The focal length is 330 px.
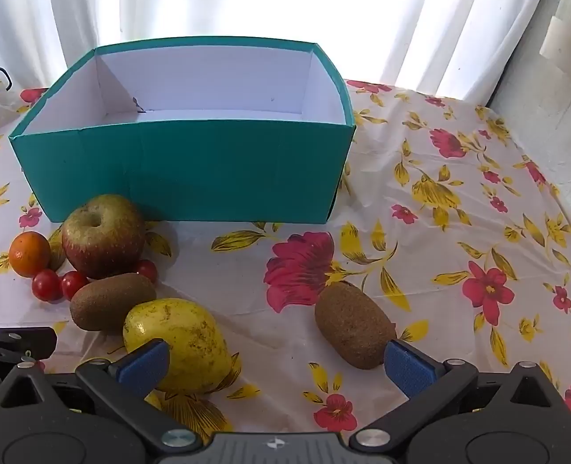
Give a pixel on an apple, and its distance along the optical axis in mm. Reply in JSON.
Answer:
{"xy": [104, 235], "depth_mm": 210}

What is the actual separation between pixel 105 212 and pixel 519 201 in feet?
1.704

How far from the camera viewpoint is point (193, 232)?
0.939 feet

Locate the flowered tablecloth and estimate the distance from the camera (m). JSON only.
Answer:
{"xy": [470, 240], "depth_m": 0.329}

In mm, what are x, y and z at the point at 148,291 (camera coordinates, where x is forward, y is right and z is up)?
(212, -95, -40)

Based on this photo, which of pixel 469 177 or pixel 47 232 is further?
pixel 469 177

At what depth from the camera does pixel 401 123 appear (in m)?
0.464

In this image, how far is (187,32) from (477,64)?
538 mm

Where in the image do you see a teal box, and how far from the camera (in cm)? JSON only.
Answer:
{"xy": [182, 173], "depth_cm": 24.7}

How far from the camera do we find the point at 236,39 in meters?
0.348

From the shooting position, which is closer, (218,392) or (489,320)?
(218,392)

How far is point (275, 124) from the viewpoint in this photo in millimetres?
222

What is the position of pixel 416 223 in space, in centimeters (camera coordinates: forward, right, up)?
(32.9, 13.8, 1.1)

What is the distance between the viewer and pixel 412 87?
56.4cm

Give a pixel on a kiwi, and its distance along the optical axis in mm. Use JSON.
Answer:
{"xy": [111, 300], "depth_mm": 197}

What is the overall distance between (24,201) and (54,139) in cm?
15.0

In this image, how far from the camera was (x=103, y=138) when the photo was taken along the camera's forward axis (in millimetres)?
209

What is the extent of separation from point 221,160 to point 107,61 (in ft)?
0.862

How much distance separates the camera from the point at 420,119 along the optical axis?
0.489m

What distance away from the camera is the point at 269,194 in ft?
0.902

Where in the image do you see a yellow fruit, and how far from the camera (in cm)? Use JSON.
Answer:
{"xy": [178, 341], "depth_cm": 17.0}

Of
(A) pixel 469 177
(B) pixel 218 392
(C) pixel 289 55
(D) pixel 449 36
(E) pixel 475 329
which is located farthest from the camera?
(D) pixel 449 36
